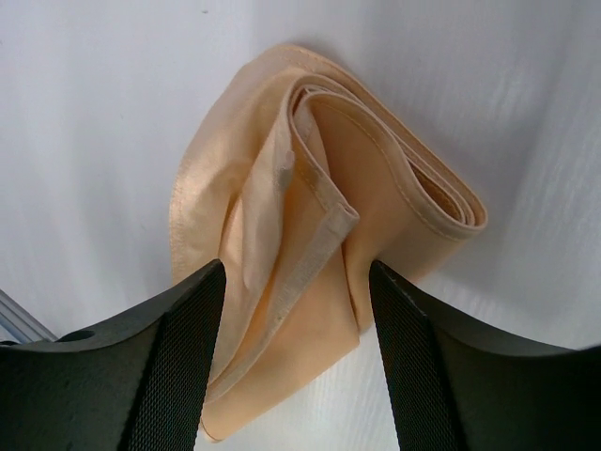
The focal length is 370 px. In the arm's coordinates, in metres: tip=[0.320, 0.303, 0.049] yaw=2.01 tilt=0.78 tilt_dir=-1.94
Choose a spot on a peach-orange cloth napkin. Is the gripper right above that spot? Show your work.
Peach-orange cloth napkin: at (303, 183)
Going straight down, the gripper lands at: (295, 269)
Error right in the picture ≈ 0.005 m
Error up in the picture ≈ 0.036 m
Picture right, in the arm's axes = (cos(yaw), sin(yaw)) = (cos(2.01), sin(2.01)) = (-0.425, 0.905)
Picture up, in the arm's axes = (-sin(yaw), cos(yaw)) = (-0.905, -0.425)
Move = error right × picture right + error up × picture up = 0.005 × (-0.425, 0.905) + 0.036 × (-0.905, -0.425) = (-0.035, -0.011) m
Target = tip + move = (0.320, 0.303) + (-0.035, -0.011) = (0.285, 0.292) m
Length of the move = √((-0.035)² + (-0.011)²) = 0.037 m
Lined up (within 0.02 m)? 0.037 ≥ 0.02, so no
